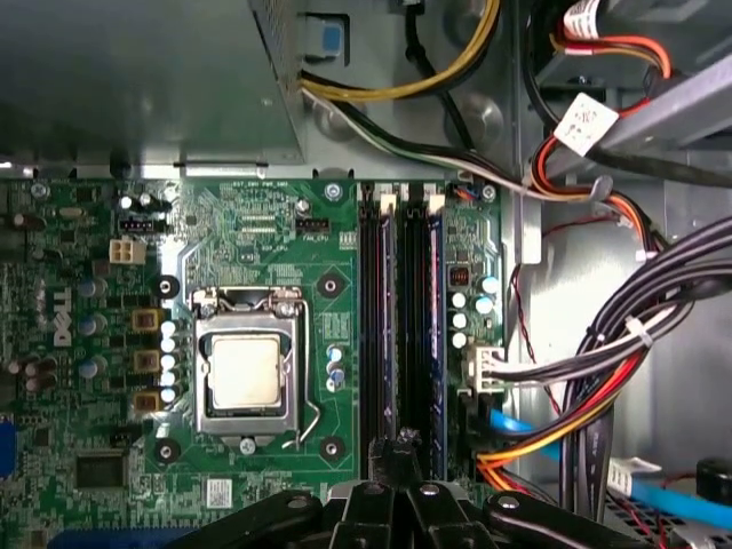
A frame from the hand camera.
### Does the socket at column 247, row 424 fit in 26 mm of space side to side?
no

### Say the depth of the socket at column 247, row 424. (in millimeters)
202 mm

